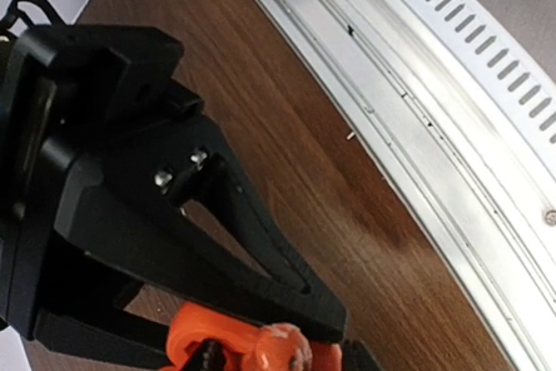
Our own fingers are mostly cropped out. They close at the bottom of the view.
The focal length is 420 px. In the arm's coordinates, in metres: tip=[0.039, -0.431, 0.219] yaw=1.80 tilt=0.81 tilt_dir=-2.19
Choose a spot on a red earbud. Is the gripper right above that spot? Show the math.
Red earbud: pixel (279, 362)
Spot straight below the gripper: (281, 359)
Offset right in the image ≈ 0.006 m
Offset up in the image ≈ 0.004 m
Image right, in the arm's axes = (cos(yaw), sin(yaw)) = (cos(1.80), sin(1.80)) = (-0.227, 0.974)
Image up, in the arm's axes = (-sin(yaw), cos(yaw)) = (-0.974, -0.227)
Move = offset right · image right + offset up · image up = 0.006 · (-0.227, 0.974) + 0.004 · (-0.974, -0.227) = (-0.005, 0.005) m
Goal = tip + move = (0.039, -0.431) + (-0.005, 0.005) = (0.034, -0.426) m
Length of the move = √((-0.005)² + 0.005²) = 0.007 m
Lined up (within 0.02 m)? 0.007 < 0.02, so yes
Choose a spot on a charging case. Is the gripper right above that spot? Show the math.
Charging case: pixel (194, 327)
Spot straight below the gripper: (281, 359)
Offset right in the image ≈ -0.017 m
Offset up in the image ≈ 0.008 m
Image right, in the arm's axes = (cos(yaw), sin(yaw)) = (cos(1.80), sin(1.80)) = (-0.227, 0.974)
Image up, in the arm's axes = (-sin(yaw), cos(yaw)) = (-0.974, -0.227)
Move = offset right · image right + offset up · image up = -0.017 · (-0.227, 0.974) + 0.008 · (-0.974, -0.227) = (-0.004, -0.018) m
Goal = tip + move = (0.039, -0.431) + (-0.004, -0.018) = (0.035, -0.449) m
Length of the move = √((-0.004)² + (-0.018)²) = 0.018 m
Lined up (within 0.02 m)? 0.018 < 0.02, so yes
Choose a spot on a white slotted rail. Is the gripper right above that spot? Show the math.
White slotted rail: pixel (499, 60)
Spot straight below the gripper: (281, 359)
Offset right in the image ≈ 0.038 m
Offset up in the image ≈ 0.131 m
Image right, in the arm's axes = (cos(yaw), sin(yaw)) = (cos(1.80), sin(1.80)) = (-0.227, 0.974)
Image up, in the arm's axes = (-sin(yaw), cos(yaw)) = (-0.974, -0.227)
Move = offset right · image right + offset up · image up = 0.038 · (-0.227, 0.974) + 0.131 · (-0.974, -0.227) = (-0.136, 0.007) m
Goal = tip + move = (0.039, -0.431) + (-0.136, 0.007) = (-0.097, -0.424) m
Length of the move = √((-0.136)² + 0.007²) = 0.136 m
Lined up (within 0.02 m)? 0.136 ≥ 0.02, so no
